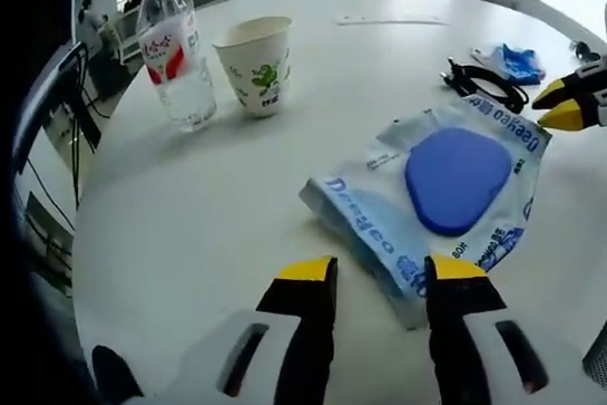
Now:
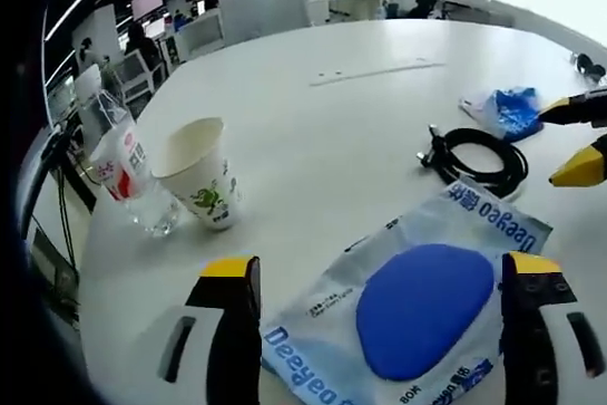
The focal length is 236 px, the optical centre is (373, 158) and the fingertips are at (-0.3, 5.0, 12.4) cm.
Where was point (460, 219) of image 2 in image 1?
[479, 118]
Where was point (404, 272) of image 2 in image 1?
[442, 147]
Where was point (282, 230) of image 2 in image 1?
[328, 115]
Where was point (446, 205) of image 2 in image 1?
[468, 107]
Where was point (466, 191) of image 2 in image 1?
[482, 100]
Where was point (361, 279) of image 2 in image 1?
[406, 147]
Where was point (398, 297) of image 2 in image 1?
[439, 162]
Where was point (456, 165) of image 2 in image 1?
[472, 86]
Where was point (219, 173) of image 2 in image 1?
[283, 55]
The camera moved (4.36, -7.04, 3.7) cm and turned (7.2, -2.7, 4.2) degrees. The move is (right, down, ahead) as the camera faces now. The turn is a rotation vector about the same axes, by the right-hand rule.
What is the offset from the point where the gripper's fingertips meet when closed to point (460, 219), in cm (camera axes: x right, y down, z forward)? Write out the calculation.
In image 1: (479, 118)
Lens distortion: too large to triangulate
Depth by eye: about 18.4 cm
Right of the camera: about 7.3 cm
Down from the camera: about 5.1 cm
Offset = (right, down, depth) - fingertips = (7.3, 5.1, 18.4) - (-0.3, 5.0, 12.4) = (7.6, 0.1, 6.0) cm
Between the fingers? no
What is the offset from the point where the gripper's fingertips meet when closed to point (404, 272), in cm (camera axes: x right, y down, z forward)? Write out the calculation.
In image 1: (442, 147)
Lens distortion: too large to triangulate
Depth by eye: about 14.8 cm
Right of the camera: about 2.2 cm
Down from the camera: about 7.8 cm
Offset = (right, down, depth) - fingertips = (2.2, 7.8, 14.8) - (-0.3, 5.0, 12.4) = (2.5, 2.8, 2.4) cm
Between the fingers? no
